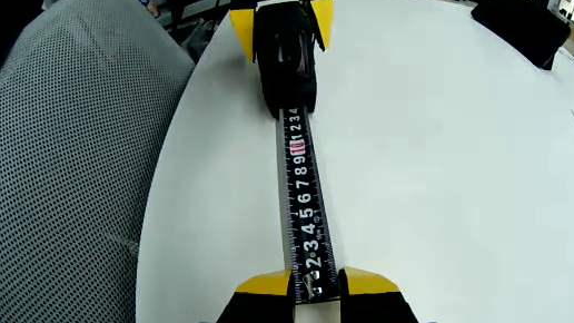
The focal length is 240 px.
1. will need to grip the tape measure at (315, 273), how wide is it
My estimate is 2.2 centimeters.
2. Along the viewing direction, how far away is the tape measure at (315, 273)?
Approximately 11.6 centimeters.
